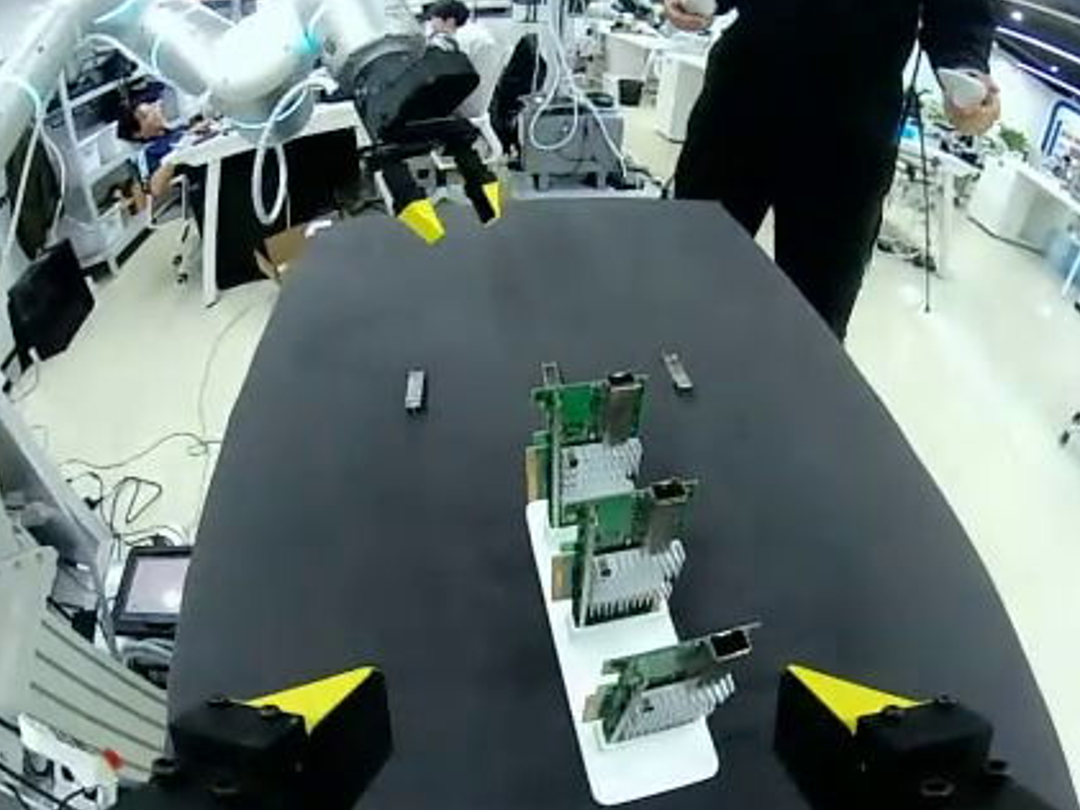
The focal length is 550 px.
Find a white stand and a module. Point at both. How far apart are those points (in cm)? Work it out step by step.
White stand: pixel (673, 760), depth: about 30.1 cm
Module: pixel (658, 690), depth: about 22.3 cm
Offset across the image: about 8.1 cm
Depth offset = 30.1 - 22.3 = 7.8 cm
Straight-line distance = sqrt(offset across the image^2 + depth offset^2) = sqrt(8.1^2 + 7.8^2) = 11.2 cm
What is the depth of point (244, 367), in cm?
168.4
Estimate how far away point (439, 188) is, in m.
2.237
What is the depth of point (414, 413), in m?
0.472
